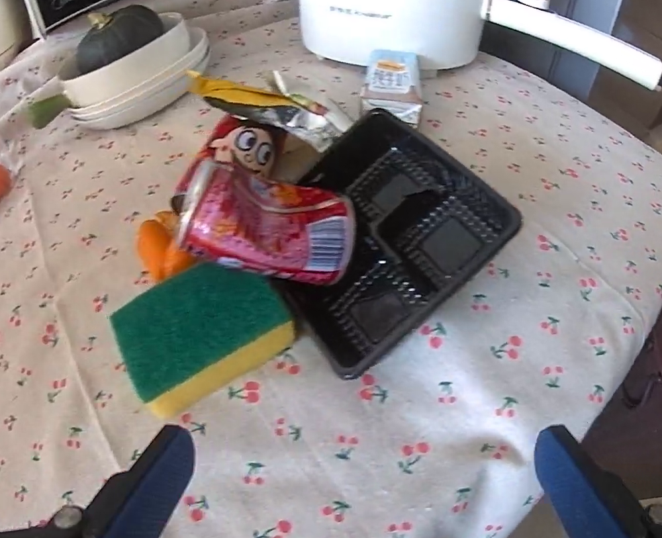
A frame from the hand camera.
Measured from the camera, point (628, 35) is 0.402 meters away.
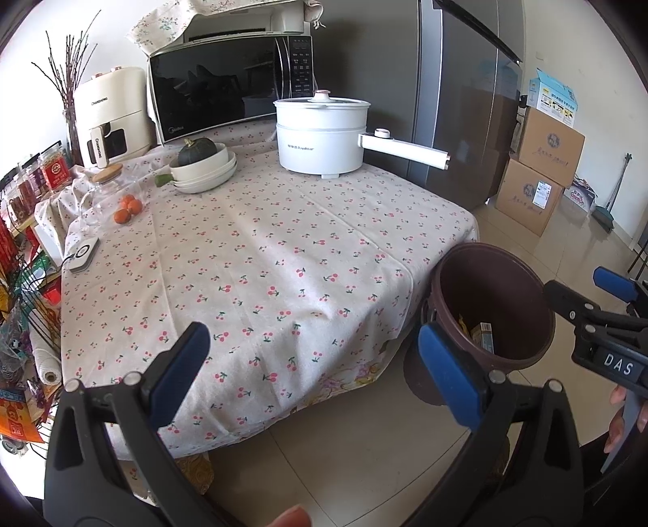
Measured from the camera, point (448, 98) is 0.488 meters away.
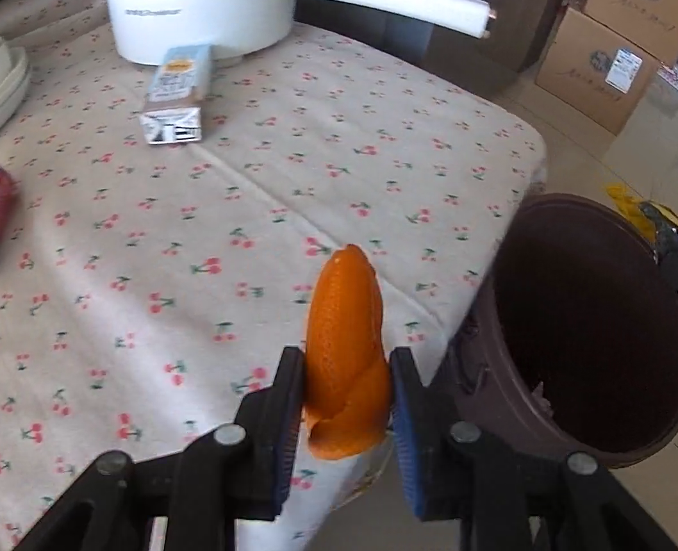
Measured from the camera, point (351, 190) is 0.266 meters away.
